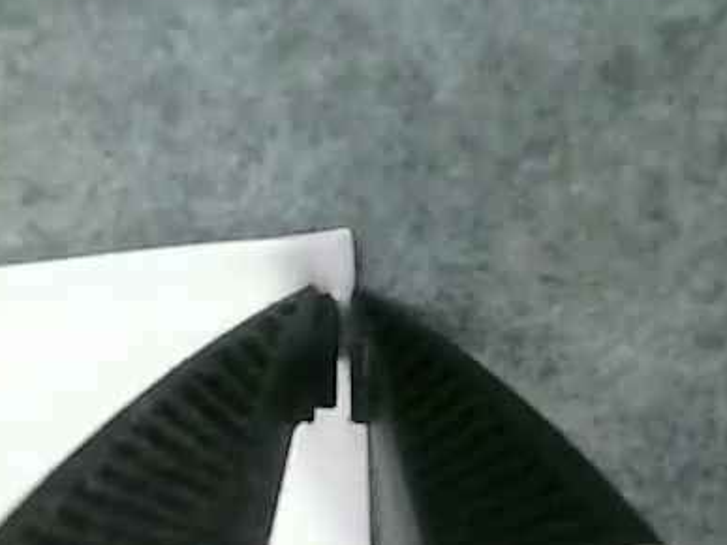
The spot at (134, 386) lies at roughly 12.7 cm from the camera.
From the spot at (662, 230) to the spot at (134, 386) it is 7.8 cm.
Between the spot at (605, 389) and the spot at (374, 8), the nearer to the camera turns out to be the spot at (374, 8).
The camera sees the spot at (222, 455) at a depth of 9.5 cm.
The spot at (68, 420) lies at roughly 13.0 cm from the camera.
